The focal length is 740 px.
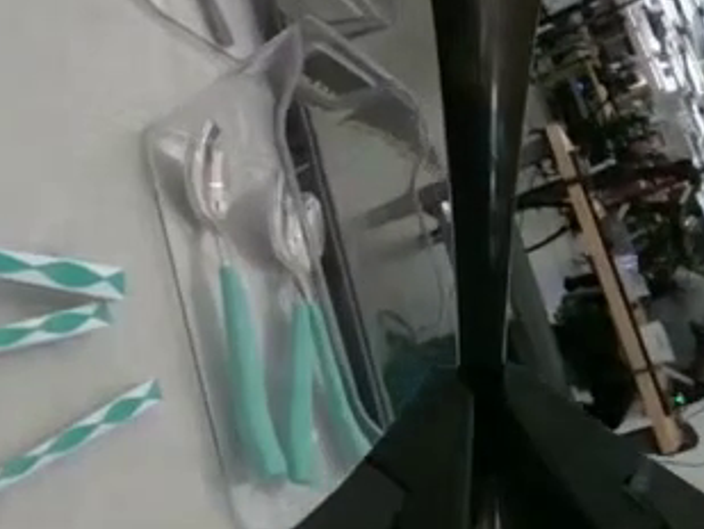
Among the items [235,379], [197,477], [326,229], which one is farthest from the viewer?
[326,229]

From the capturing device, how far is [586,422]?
83mm

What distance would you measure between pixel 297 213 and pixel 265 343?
0.313 feet

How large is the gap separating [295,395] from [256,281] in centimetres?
7.1

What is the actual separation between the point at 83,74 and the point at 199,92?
3.93 inches

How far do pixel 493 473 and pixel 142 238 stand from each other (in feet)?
0.978

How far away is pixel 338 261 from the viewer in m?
0.522

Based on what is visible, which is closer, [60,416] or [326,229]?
[60,416]

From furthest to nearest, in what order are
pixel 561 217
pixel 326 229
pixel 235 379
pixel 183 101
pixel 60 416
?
pixel 561 217, pixel 326 229, pixel 183 101, pixel 235 379, pixel 60 416

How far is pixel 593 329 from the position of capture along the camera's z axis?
292.6cm

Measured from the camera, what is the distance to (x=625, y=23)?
396.0 cm

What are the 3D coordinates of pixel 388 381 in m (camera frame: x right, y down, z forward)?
(0.027, 0.083, 0.522)

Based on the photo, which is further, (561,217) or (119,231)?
(561,217)

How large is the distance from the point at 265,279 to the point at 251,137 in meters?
0.108

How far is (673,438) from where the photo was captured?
8.038ft

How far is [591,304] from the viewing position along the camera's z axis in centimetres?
293.0

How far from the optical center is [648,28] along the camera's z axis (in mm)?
3896

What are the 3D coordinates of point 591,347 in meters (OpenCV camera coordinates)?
(0.975, 0.339, 2.929)

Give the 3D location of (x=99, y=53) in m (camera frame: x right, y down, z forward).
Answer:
(-0.128, -0.107, 0.384)

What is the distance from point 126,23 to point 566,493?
40.7 cm

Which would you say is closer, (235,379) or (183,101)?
(235,379)

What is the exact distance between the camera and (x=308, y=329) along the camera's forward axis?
445 mm

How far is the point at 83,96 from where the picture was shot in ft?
1.186
